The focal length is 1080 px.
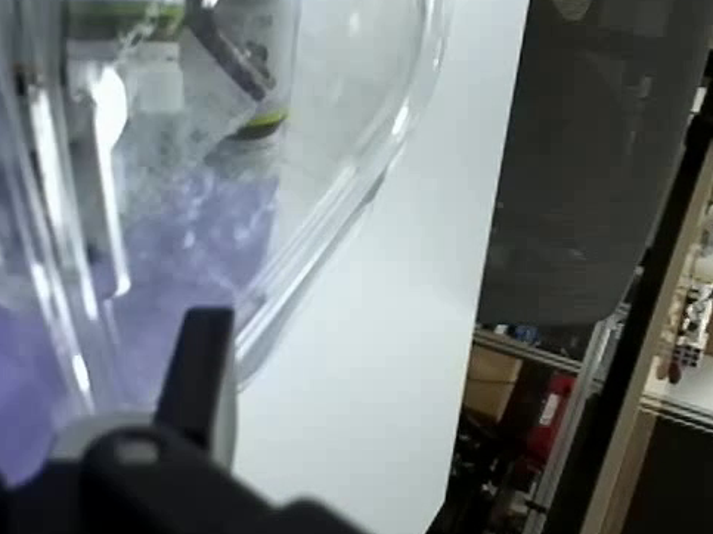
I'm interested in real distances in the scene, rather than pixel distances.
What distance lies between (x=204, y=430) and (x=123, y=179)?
3.90 inches

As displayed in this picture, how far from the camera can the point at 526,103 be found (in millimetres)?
801

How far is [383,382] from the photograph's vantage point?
23.75 inches

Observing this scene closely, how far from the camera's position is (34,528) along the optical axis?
11.1 cm

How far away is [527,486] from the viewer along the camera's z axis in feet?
12.07

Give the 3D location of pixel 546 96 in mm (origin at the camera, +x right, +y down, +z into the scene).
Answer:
(140, -127, 801)

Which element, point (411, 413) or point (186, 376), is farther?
point (411, 413)

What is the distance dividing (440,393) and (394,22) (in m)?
0.47

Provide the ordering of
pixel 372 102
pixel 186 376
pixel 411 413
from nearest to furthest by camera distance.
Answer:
pixel 186 376 < pixel 372 102 < pixel 411 413

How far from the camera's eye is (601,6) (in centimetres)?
77.7

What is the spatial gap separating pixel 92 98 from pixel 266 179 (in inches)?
2.76

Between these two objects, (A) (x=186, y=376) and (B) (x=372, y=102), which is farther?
(B) (x=372, y=102)

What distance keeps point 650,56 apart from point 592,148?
7.9 cm

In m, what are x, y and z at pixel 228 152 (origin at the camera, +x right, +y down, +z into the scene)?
(-0.029, -0.026, 0.246)

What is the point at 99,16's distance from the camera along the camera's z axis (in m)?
0.20

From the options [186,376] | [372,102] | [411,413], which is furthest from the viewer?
[411,413]

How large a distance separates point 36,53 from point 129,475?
10.8 centimetres

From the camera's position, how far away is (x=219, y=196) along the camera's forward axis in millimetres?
246

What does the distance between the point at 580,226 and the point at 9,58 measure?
2.269 ft

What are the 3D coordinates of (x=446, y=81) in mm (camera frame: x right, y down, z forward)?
(46, -96, 557)

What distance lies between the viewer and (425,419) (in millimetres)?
716

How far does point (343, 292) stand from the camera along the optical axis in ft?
1.64
